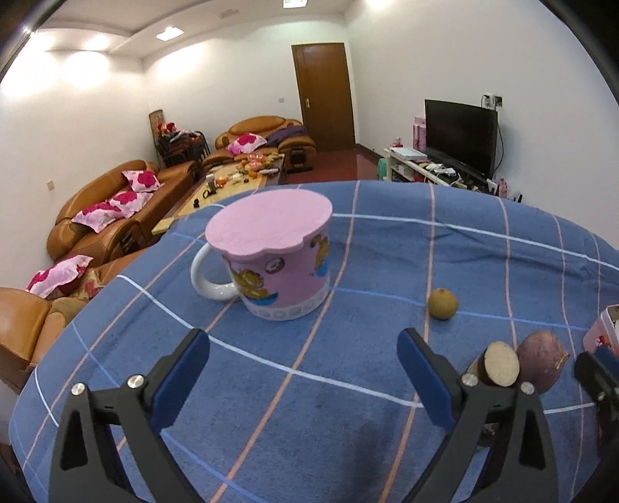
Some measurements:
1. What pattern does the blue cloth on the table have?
Crisscrossing stripes, like a large plaid
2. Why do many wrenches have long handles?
A longer handle gives more leverage, so less force is needed to turn a tight nut or bolt.
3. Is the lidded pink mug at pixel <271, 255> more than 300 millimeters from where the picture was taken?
No.
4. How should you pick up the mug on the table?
Grip it gently by its handle or around its body and keep it upright, since the cover may be loose and there could be liquid inside.
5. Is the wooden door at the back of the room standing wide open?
No, the door at the back is closed.
